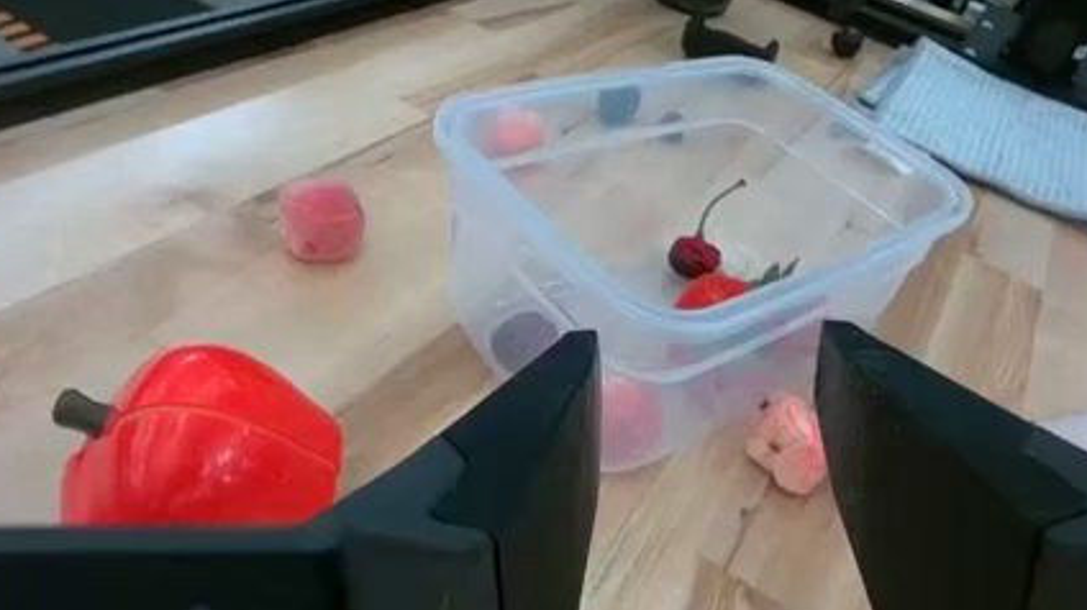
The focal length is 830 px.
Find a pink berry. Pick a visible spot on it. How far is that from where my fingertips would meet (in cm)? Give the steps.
Where the fingertips would meet: at (706, 362), depth ≈ 11.0 cm
Pink berry: at (321, 221), depth ≈ 30.2 cm
Forward = object depth - fingertip depth = 30.2 - 11.0 = 19.2 cm
Right of the fingertips ≈ -12.2 cm
Down from the fingertips ≈ -1.7 cm
Straight-line distance = sqrt(forward^2 + right^2 + down^2) = sqrt(19.2^2 + (-12.2)^2 + (-1.7)^2) = 22.8 cm
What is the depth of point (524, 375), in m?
0.089
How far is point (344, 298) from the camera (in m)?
0.299
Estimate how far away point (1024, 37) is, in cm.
66.6
